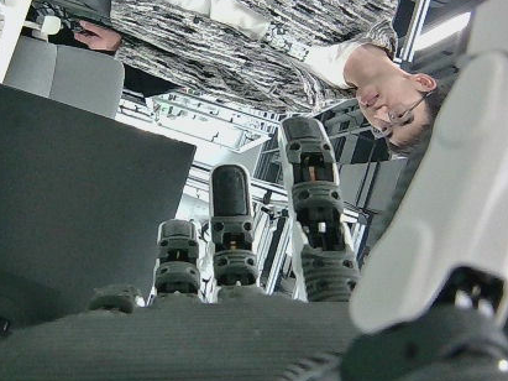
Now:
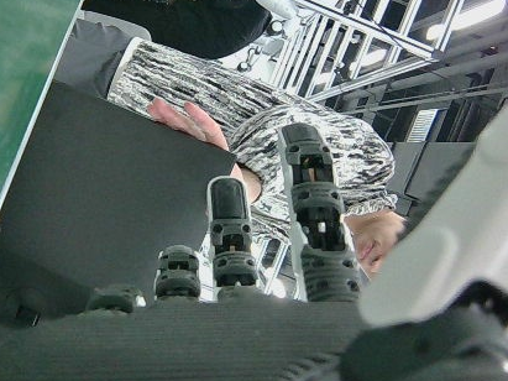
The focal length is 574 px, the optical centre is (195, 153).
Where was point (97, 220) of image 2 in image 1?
[63, 223]
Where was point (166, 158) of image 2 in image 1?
[128, 156]
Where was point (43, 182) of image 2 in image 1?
[8, 189]
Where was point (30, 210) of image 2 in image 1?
out of view
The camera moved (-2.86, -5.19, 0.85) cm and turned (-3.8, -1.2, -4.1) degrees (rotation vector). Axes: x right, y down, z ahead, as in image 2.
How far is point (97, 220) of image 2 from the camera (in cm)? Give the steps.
Match in image 1: (63, 223)
Lens distortion: small
With the camera's turn undone = (63, 223) rotated by (3.8, 1.2, 4.1) degrees = (73, 175)
Disparity in y = 175 - 220 = -45 px
Pixels from centre = 175 - 153 = 22 px
Depth = (focal length · move down - pixels from centre · move ahead) / disparity = (574 · (-5.19) - 22 · 0.85) / (-45) = (-2979.06 - 18.7) / (-45) = -2997.76 / (-45) = 66.6 cm
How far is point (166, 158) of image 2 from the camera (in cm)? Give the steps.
Match in image 1: (128, 156)
Lens distortion: small
With the camera's turn undone = (128, 156) rotated by (3.8, 1.2, 4.1) degrees = (141, 114)
Disparity in y = 114 - 158 = -44 px
Pixels from centre = 114 - 153 = -39 px
Depth = (focal length · move down - pixels from centre · move ahead) / disparity = (574 · (-5.19) - (-39) · 0.85) / (-44) = (-2979.06 - (-33.15)) / (-44) = -2945.91 / (-44) = 67.0 cm
